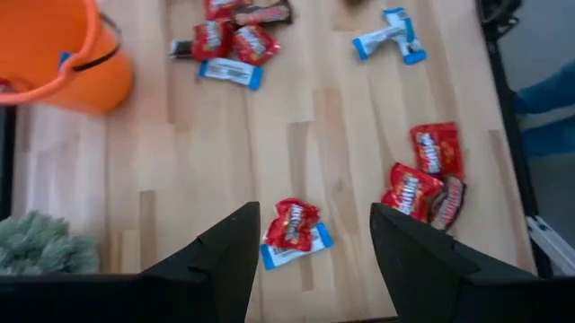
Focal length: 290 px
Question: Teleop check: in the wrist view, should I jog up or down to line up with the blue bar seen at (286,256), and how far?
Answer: 0.191 m down

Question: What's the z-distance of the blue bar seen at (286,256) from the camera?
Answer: 0.386 m

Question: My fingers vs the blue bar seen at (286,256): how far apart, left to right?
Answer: 0.016 m to the left

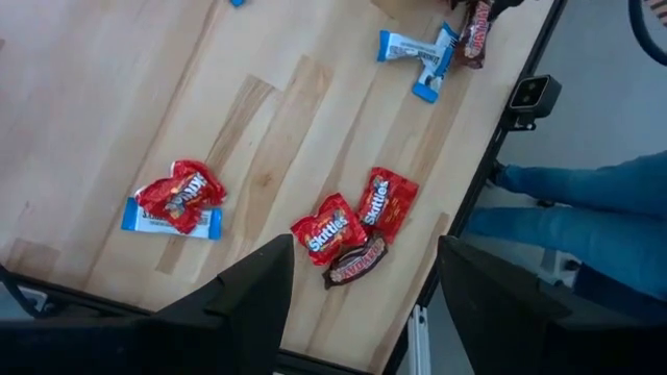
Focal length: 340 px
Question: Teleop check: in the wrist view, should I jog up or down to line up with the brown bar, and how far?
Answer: 0.163 m down

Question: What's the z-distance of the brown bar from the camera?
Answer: 0.393 m

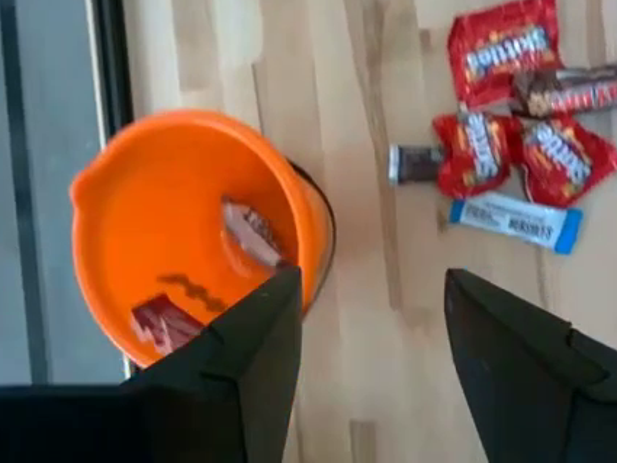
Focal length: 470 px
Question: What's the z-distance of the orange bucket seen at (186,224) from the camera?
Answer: 0.384 m

